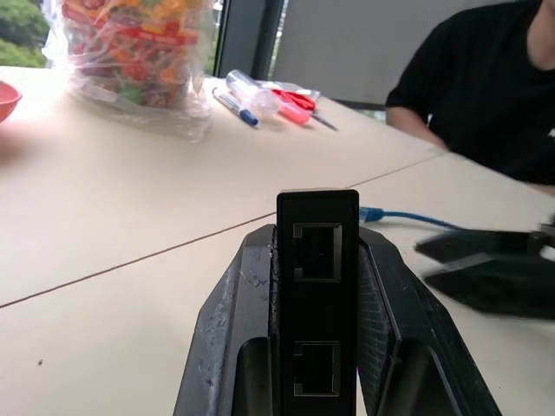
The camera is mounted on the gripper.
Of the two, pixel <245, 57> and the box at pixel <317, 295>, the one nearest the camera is the box at pixel <317, 295>.
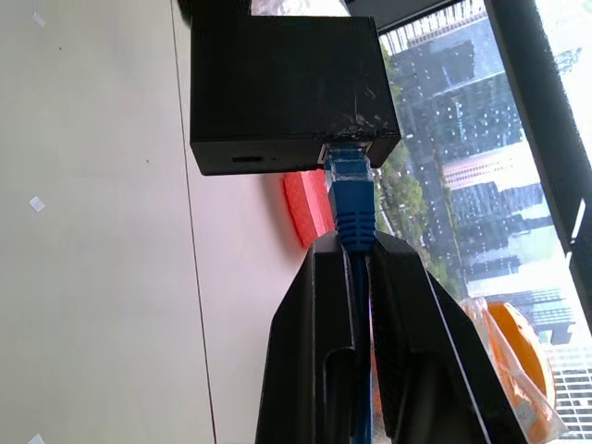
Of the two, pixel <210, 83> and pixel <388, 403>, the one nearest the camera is pixel <388, 403>.
